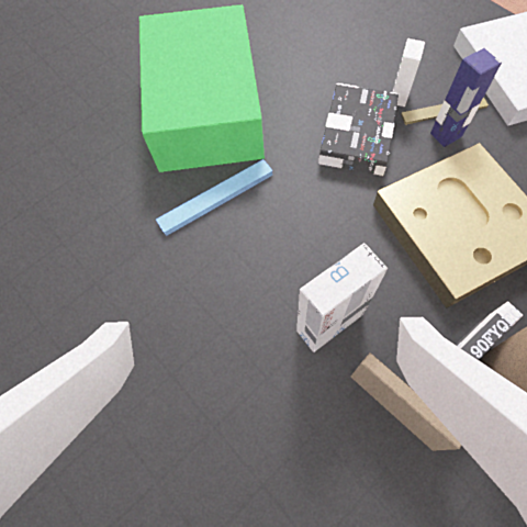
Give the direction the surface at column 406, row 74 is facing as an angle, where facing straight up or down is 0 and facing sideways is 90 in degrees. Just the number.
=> 90
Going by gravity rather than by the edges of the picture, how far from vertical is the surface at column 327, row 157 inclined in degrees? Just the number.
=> 1
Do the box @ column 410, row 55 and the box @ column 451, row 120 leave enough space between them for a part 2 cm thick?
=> Yes
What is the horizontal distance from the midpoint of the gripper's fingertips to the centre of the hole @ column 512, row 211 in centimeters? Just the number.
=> 25
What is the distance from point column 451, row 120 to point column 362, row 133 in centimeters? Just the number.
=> 8
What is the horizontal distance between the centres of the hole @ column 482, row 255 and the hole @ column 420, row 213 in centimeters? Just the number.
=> 6
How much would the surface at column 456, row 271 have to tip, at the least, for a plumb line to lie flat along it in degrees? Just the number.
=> 90
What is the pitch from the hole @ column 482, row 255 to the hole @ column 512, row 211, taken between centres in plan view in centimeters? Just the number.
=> 5
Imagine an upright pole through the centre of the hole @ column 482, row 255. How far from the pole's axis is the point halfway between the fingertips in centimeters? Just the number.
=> 20
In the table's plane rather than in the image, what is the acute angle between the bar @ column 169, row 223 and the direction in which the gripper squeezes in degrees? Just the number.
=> 33
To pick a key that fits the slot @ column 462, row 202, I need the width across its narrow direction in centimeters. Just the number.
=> 3
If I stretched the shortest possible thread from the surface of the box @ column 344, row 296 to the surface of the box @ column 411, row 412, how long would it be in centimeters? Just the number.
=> 3
